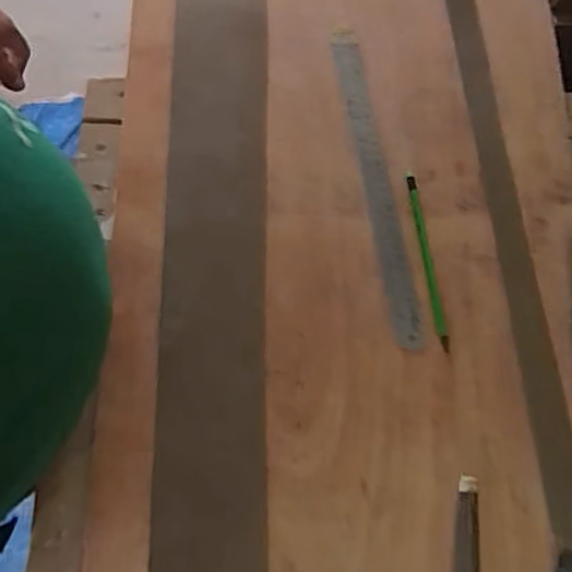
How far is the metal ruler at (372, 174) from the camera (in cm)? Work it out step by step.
Edge pixels: (343, 34), (413, 351)
Physical size parallel to the image plane ~ 32.3 cm
Size in the image = sqrt((413 - 343)**2 + (351 - 34)**2) = 325 px
Focal length ~ 610 px
Depth = focal length * physical size / size in the image = 610 * 32.3 / 325 = 60.6 cm
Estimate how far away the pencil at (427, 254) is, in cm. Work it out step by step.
Edge pixels: (410, 174), (445, 352)
Physical size parallel to the image plane ~ 17.3 cm
Size in the image = sqrt((445 - 410)**2 + (352 - 174)**2) = 181 px
Depth = focal length * physical size / size in the image = 610 * 17.3 / 181 = 58.3 cm
